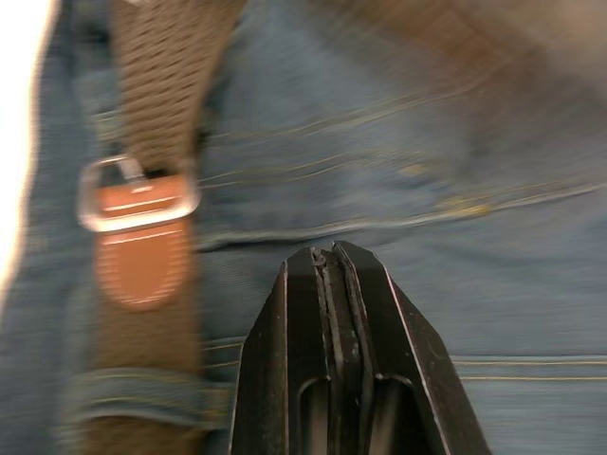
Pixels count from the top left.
Question: Give me the range from the camera to the surface at 303,254. Give it in centimetres.
Answer: That's 8.4 cm.

Question: How far is the surface at 305,277 from me, looking through this camera in centimetres?
Answer: The depth is 7.4 cm.

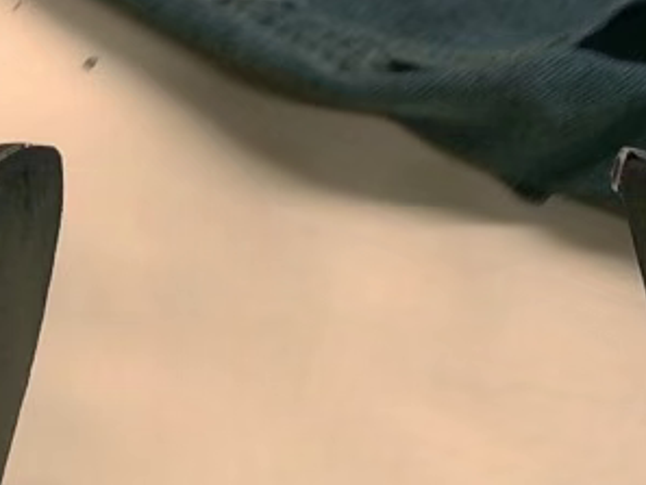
Question: Give me the range from the camera to the surface at 370,142. Give it in centimetres.
Answer: That's 21.5 cm.

Question: How far is the surface at 98,3 from me, looking through this camera in centimetres?
Answer: The depth is 21.6 cm.

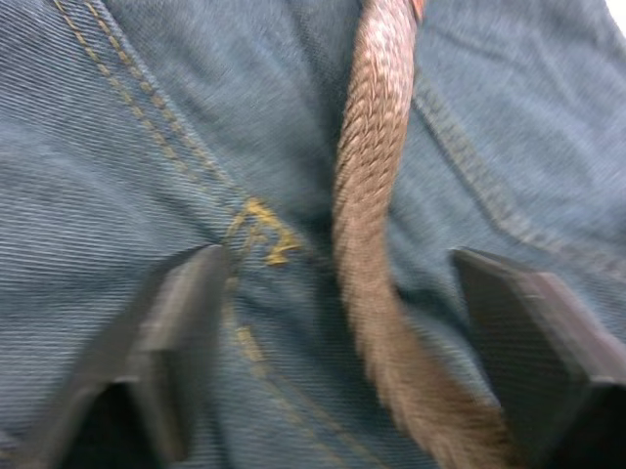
Question: Give me the range from the camera to the surface at 414,283. Give it in centimetres.
Answer: That's 11.3 cm.

Question: How far is the surface at 376,230 from me, looking through this camera in centimetres?
Answer: The depth is 9.8 cm.

